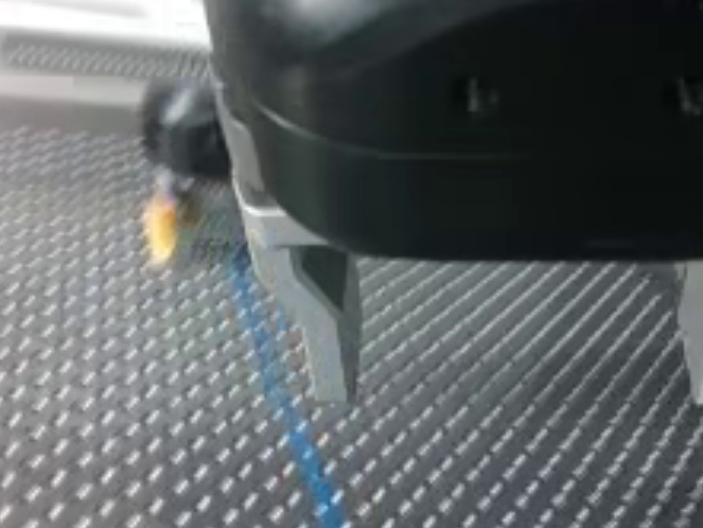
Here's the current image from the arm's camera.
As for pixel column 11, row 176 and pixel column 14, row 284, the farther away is pixel column 11, row 176.
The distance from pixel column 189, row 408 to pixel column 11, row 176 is 26.3 centimetres.
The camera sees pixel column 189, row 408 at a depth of 48.7 centimetres.
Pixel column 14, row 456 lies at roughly 44.2 centimetres from the camera.
